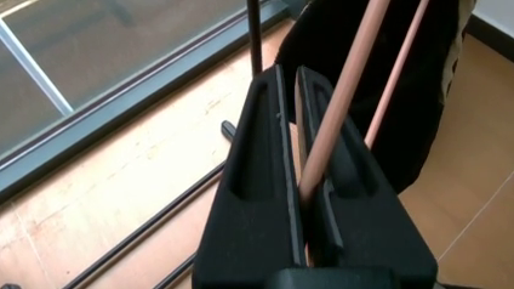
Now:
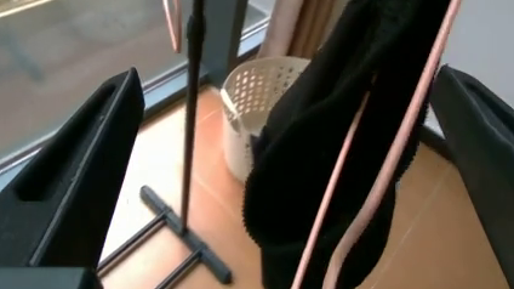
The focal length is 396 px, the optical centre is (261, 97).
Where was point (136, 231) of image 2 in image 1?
[217, 165]
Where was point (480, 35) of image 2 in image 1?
out of view
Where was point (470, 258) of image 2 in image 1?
out of view
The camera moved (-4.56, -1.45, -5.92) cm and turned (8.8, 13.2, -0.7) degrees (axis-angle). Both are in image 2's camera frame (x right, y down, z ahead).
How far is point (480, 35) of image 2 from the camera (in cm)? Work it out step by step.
Same point in image 1: out of view, so can't triangulate
Estimated depth ≈ 128.8 cm
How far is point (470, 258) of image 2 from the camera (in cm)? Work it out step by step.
Same point in image 1: out of view, so can't triangulate
Estimated depth ≈ 129.4 cm
